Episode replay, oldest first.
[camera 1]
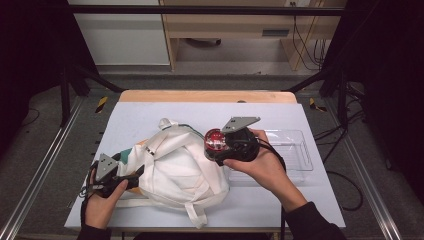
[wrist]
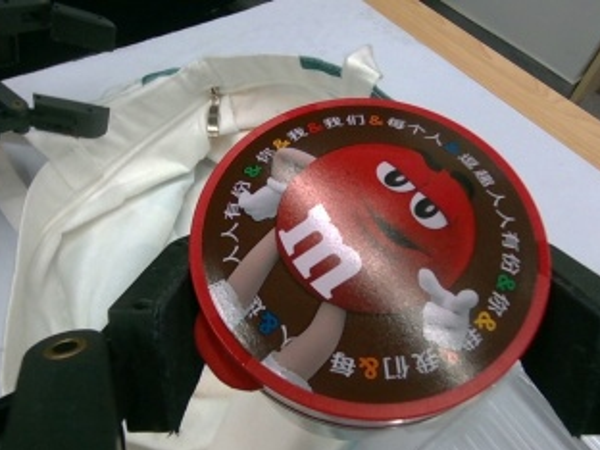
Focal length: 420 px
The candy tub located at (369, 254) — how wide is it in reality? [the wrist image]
about 2.6 in

